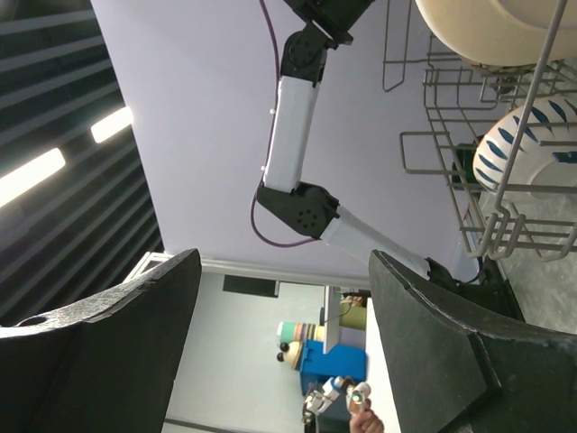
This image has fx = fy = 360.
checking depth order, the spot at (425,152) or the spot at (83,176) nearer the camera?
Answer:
the spot at (425,152)
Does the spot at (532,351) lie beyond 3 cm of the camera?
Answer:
yep
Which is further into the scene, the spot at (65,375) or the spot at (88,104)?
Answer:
the spot at (88,104)
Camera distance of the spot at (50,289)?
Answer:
222 cm
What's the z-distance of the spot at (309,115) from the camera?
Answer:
54 cm
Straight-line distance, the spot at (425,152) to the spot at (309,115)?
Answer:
37 cm
